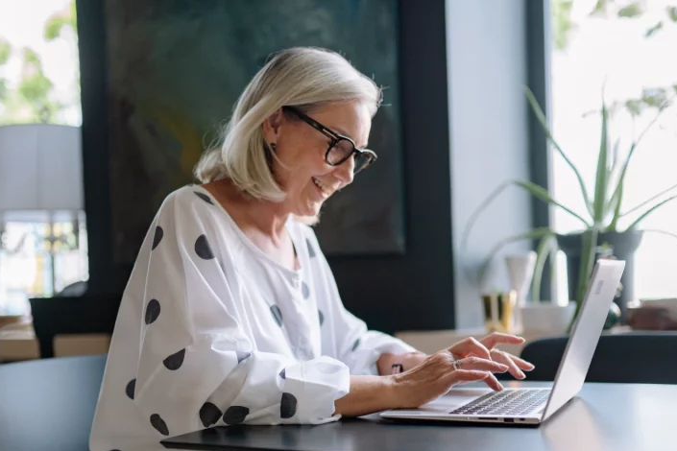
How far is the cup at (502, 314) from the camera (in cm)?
222.9
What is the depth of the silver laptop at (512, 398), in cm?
118.0
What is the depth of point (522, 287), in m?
2.340
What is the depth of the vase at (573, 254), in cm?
225.8
